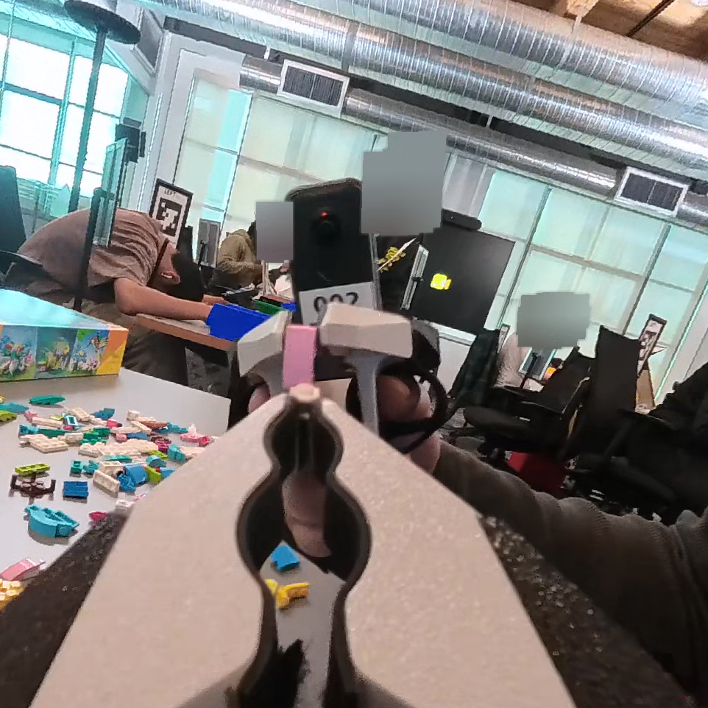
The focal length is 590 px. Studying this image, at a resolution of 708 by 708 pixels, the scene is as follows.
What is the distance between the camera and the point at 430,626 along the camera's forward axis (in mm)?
72

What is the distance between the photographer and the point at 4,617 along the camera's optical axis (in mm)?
68

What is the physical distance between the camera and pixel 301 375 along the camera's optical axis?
159 mm

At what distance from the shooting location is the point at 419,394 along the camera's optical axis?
0.780 feet

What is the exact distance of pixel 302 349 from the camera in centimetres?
15.7

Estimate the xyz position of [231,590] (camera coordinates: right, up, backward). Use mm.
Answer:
(-17, -33, -76)

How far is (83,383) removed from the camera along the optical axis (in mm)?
672

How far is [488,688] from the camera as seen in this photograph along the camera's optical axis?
65 millimetres

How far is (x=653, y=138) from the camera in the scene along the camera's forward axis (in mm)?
5467

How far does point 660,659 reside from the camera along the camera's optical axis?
343mm
